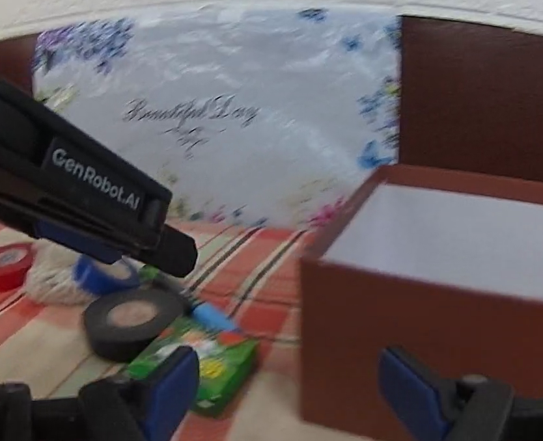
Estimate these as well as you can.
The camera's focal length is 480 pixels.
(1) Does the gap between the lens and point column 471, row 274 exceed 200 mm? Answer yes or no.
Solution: yes
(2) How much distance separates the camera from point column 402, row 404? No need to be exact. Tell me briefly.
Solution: 115 mm from the camera.
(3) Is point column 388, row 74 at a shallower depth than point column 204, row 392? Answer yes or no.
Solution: no
